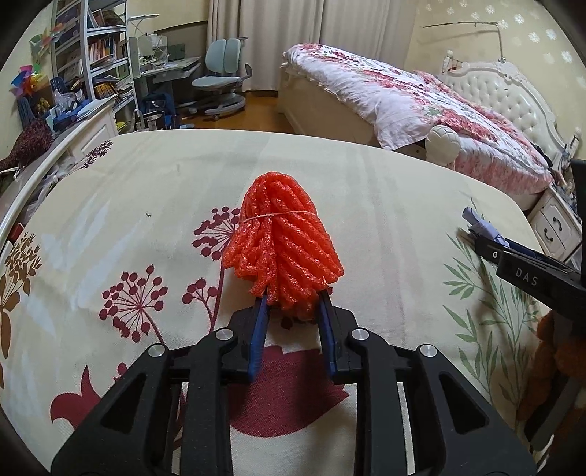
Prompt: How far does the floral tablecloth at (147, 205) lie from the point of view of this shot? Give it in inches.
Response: The depth is 6.8 in.

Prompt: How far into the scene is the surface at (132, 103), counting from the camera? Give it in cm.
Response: About 119.1 cm from the camera.

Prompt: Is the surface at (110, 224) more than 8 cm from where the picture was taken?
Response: Yes.

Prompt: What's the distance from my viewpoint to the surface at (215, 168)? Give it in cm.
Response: About 21.4 cm from the camera.

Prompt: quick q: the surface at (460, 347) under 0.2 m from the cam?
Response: Yes.

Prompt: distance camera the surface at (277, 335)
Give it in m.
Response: 0.117 m, roughly.

